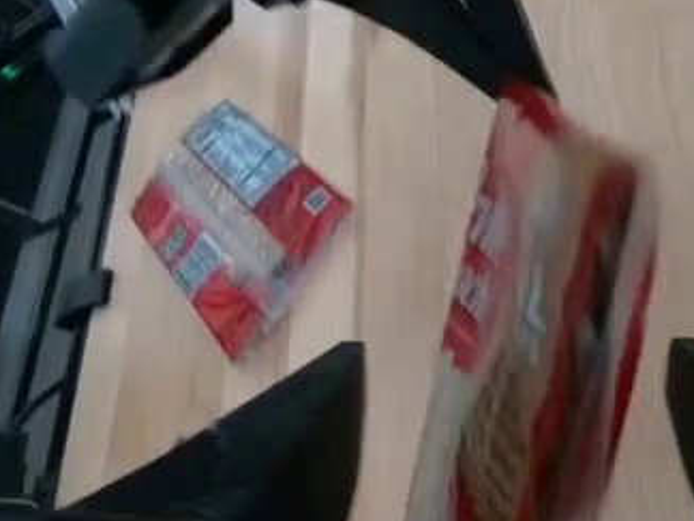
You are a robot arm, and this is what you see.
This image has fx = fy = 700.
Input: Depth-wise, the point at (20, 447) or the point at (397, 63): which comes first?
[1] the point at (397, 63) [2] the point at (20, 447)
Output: 1
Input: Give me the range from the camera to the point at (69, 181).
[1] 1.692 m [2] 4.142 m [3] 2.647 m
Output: 3
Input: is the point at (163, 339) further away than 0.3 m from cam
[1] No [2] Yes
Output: 2
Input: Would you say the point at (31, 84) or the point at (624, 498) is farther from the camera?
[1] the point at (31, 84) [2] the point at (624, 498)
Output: 1
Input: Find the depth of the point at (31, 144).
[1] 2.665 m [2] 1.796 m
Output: 1
